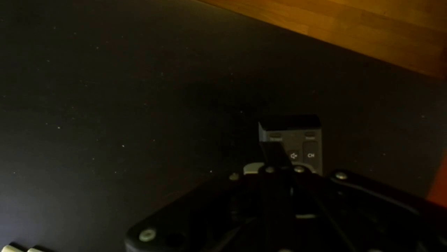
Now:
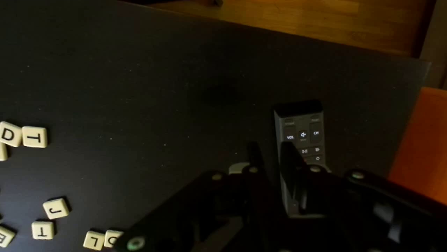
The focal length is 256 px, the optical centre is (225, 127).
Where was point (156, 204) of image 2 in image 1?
[100, 221]
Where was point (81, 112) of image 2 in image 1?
[29, 91]
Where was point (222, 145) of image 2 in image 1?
[193, 156]
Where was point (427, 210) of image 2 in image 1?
on the gripper
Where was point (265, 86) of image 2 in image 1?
[252, 91]
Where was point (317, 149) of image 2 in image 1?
hidden
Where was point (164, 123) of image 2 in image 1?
[126, 118]
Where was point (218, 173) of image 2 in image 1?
on the gripper
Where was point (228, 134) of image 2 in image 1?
[201, 144]
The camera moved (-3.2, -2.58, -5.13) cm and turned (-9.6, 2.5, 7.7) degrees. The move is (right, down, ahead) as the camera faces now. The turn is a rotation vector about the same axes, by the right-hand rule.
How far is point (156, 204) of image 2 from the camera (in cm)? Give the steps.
In image 1: (100, 221)
Lens distortion: small
Corrected for the turn = (100, 221) rotated by (9.6, -2.5, -7.7) degrees = (103, 192)
Parallax in x = 103 - 156 = -53 px
Pixels from centre = 103 - 225 = -122 px
Depth = (focal length * move right - pixels from centre * move ahead) / parallax = (256 * (-3.2) - (-122) * (-5.13)) / (-53) = (-819.2 - 625.86) / (-53) = -1445.06 / (-53) = 27.3 cm
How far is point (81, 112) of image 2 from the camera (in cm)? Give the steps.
In image 1: (29, 91)
Lens distortion: small
Corrected for the turn = (29, 91) rotated by (9.6, -2.5, -7.7) degrees = (-2, 73)
Parallax in x = -2 - 81 = -83 px
Pixels from centre = -2 - 225 = -227 px
Depth = (focal length * move right - pixels from centre * move ahead) / parallax = (256 * (-3.2) - (-227) * (-5.13)) / (-83) = (-819.2 - 1164.51) / (-83) = -1983.71 / (-83) = 23.9 cm
